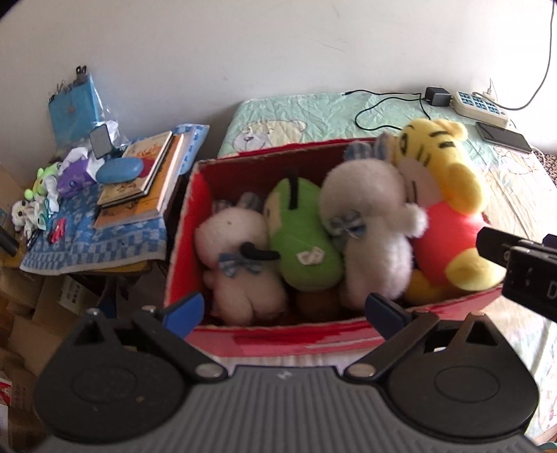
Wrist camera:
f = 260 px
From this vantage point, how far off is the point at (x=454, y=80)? about 0.508m
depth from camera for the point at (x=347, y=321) about 0.162m
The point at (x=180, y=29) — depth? about 0.443m
